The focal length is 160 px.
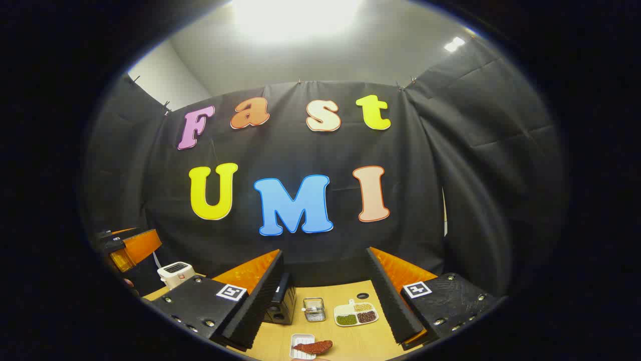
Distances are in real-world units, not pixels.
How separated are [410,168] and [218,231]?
105.8 cm

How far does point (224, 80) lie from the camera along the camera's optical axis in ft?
4.789

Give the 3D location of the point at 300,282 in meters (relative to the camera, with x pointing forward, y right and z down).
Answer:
(0.653, -0.104, 0.553)

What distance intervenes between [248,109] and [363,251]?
1069mm

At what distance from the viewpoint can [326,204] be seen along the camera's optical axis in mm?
723

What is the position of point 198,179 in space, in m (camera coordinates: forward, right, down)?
(0.675, -0.657, -0.030)

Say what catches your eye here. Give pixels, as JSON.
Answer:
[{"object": "small wire basket", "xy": [313, 308]}, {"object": "divided dish", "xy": [356, 313]}, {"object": "worktop", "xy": [350, 336]}, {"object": "food", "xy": [313, 346]}]

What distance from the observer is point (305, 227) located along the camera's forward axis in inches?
27.65

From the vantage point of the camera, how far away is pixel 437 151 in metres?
0.660

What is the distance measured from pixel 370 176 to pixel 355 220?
248mm

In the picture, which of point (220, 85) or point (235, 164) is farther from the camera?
point (220, 85)

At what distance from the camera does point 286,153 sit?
2.455 feet

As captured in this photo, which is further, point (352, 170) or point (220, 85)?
point (220, 85)

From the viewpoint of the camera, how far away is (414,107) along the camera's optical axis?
770mm

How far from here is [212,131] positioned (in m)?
0.734

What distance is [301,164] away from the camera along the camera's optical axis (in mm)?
743

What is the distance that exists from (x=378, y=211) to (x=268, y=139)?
0.677 meters

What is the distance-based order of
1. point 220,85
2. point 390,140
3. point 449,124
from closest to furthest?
point 449,124 < point 390,140 < point 220,85
